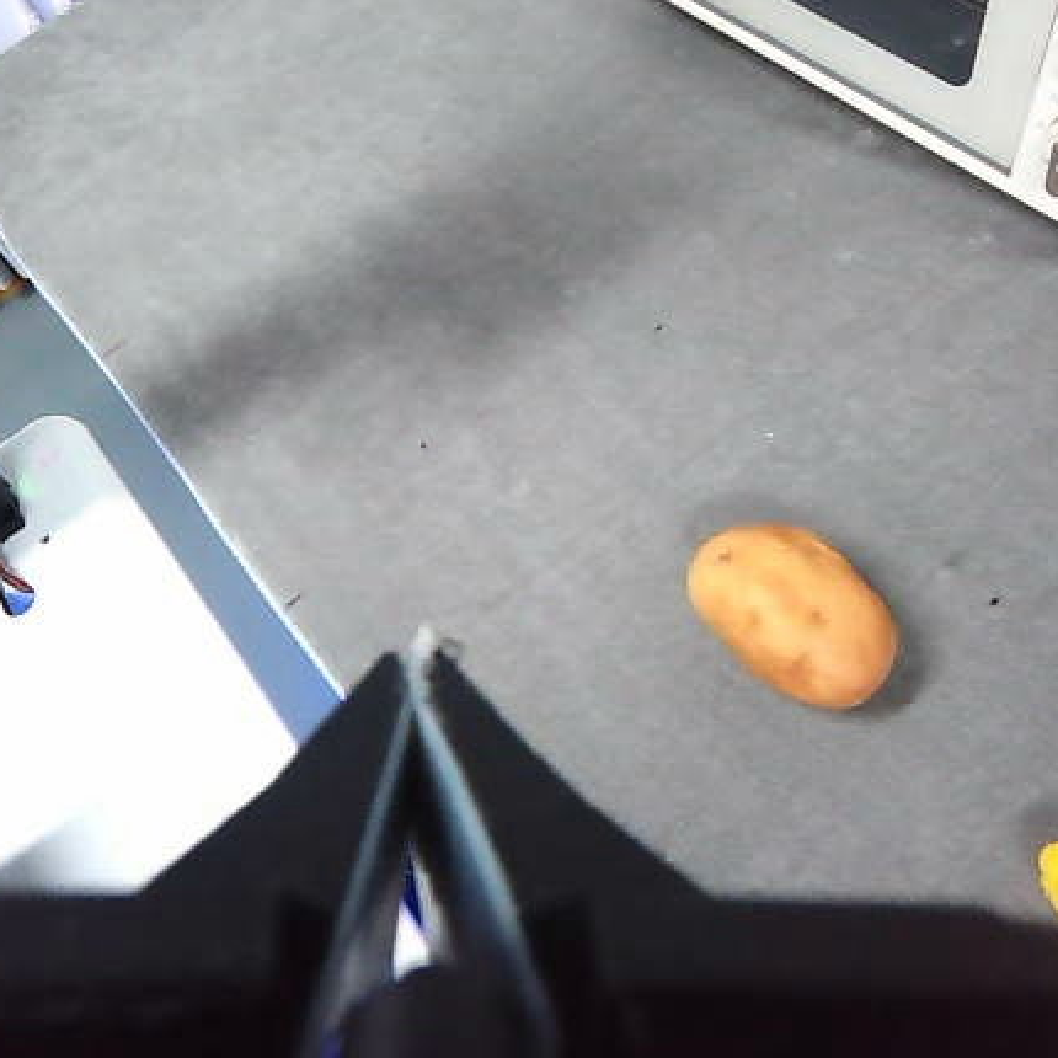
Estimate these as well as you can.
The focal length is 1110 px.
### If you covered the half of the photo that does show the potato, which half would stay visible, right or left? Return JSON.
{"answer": "left"}

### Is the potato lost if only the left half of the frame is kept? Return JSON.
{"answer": "yes"}

